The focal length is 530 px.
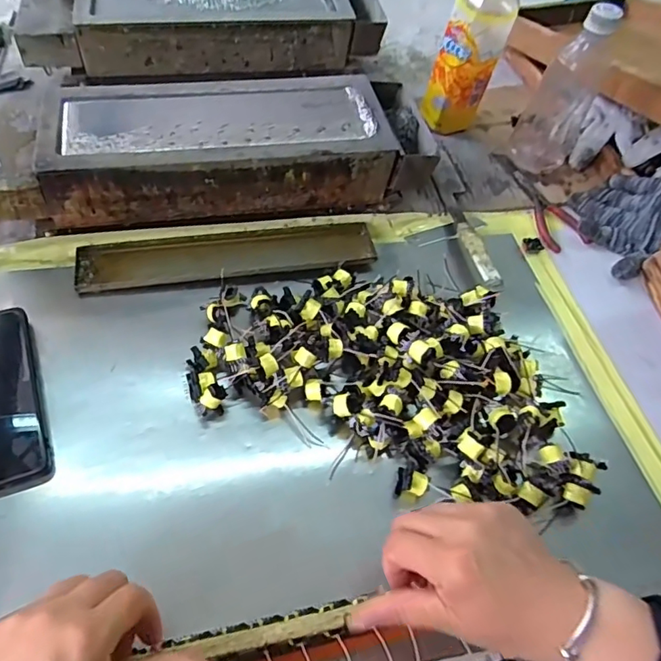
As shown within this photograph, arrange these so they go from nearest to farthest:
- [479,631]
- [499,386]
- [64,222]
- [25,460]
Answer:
[479,631] < [25,460] < [499,386] < [64,222]

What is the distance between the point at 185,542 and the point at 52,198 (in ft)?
1.086

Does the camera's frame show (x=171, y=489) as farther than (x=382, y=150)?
No

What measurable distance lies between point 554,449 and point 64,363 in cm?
41.7

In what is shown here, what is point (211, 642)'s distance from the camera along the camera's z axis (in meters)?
0.303

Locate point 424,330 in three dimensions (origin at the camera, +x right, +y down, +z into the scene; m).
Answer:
(0.085, 0.000, 0.496)

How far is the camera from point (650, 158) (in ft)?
2.106

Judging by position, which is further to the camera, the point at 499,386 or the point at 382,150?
the point at 382,150

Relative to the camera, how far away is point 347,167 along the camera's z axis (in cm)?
52.6

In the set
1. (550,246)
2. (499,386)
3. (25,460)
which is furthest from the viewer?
(550,246)

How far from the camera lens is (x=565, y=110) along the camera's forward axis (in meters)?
0.636

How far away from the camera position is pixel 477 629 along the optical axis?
0.292 meters

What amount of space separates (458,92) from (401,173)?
18.3cm

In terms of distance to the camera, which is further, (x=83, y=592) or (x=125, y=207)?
(x=125, y=207)

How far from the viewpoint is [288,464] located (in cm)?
42.2

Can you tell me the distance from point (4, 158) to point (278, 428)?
1.171 feet

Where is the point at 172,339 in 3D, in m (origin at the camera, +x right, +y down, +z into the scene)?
(-0.148, 0.008, 0.480)

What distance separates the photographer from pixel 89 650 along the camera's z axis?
0.242 m

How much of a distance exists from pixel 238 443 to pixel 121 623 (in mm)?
174

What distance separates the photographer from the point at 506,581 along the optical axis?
0.287 metres

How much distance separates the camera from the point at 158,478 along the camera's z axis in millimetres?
401

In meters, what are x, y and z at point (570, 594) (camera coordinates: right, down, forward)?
(0.127, 0.141, 0.295)

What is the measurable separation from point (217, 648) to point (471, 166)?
581 mm
